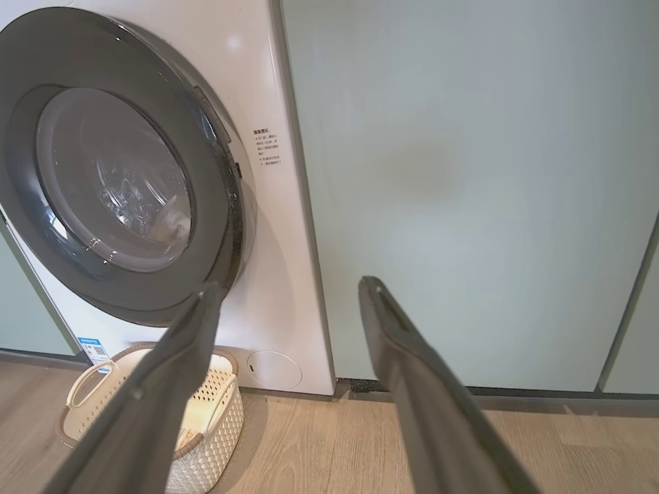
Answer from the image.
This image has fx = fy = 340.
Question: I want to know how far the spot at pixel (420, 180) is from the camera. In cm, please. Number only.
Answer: 44.2

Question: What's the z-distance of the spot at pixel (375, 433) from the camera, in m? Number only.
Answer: 0.598

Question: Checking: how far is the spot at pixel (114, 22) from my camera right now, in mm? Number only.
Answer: 328

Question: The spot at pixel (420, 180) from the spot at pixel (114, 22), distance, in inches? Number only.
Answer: 15.6

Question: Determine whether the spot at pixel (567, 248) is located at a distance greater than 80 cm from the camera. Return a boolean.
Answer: False

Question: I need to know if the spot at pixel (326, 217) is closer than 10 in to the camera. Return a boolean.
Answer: False

